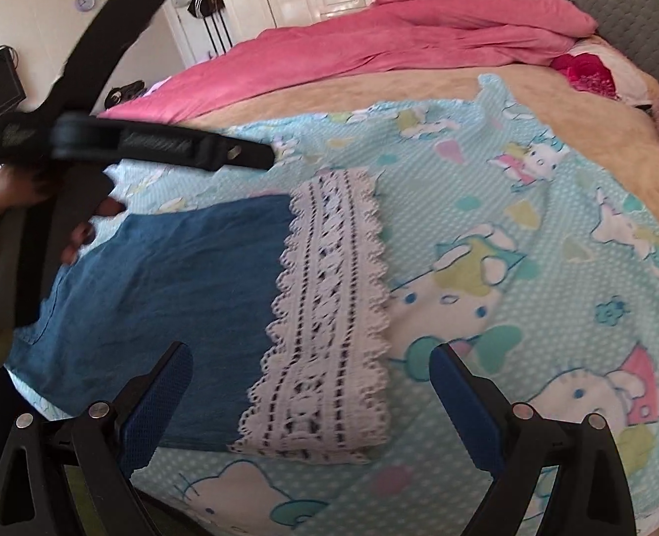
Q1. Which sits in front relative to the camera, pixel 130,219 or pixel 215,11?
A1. Pixel 130,219 is closest.

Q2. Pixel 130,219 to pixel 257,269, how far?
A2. They're about 0.223 m apart.

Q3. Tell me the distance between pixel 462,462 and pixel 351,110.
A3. The distance is about 0.475 m.

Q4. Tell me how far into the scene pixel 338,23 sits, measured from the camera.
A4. It's about 0.838 m away.

